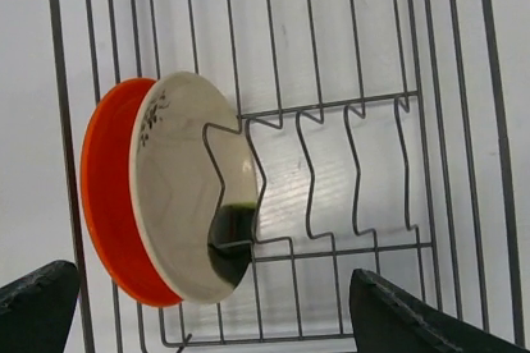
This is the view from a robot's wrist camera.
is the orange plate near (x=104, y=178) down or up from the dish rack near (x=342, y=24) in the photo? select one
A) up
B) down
B)
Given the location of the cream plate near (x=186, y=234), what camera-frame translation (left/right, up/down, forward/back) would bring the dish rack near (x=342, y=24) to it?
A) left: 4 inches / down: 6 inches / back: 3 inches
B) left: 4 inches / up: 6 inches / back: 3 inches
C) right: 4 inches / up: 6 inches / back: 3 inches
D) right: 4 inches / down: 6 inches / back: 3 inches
A)
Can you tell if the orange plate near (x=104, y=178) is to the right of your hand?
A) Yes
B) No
B)
